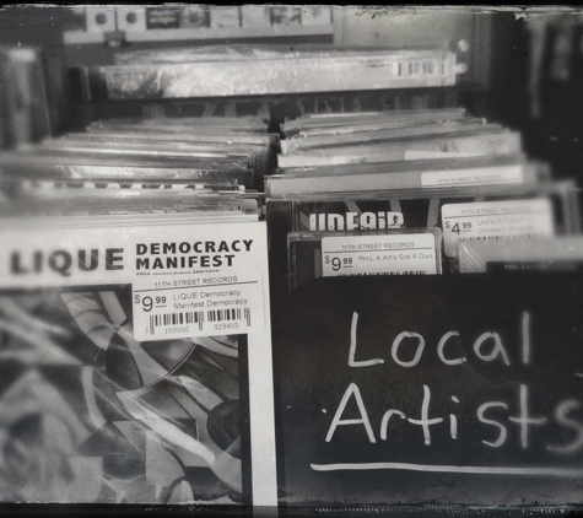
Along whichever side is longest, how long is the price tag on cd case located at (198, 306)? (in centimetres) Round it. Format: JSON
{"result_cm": 6}
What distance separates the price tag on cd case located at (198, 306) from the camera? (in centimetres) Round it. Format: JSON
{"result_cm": 35}
